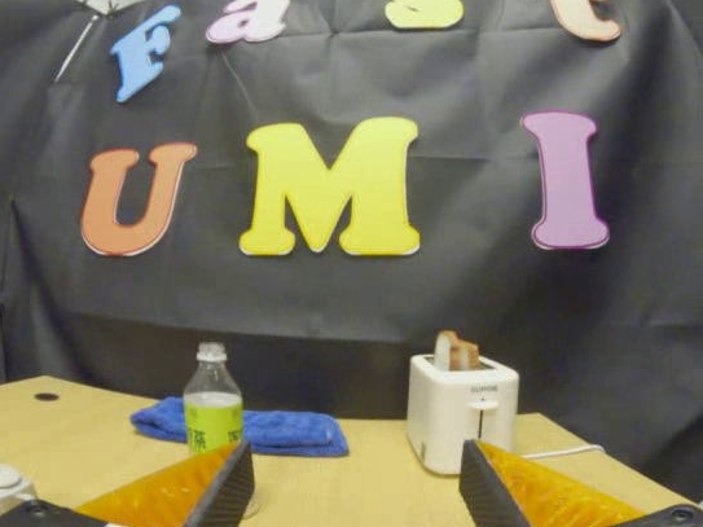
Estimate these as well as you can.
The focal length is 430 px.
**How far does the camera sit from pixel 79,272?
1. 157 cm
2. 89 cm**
2

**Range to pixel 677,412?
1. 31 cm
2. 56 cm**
2

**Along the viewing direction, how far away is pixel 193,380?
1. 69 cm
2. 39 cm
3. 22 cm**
2

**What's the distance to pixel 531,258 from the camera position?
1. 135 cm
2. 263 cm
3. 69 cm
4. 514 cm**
3

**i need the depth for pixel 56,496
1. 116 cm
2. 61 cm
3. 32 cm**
3

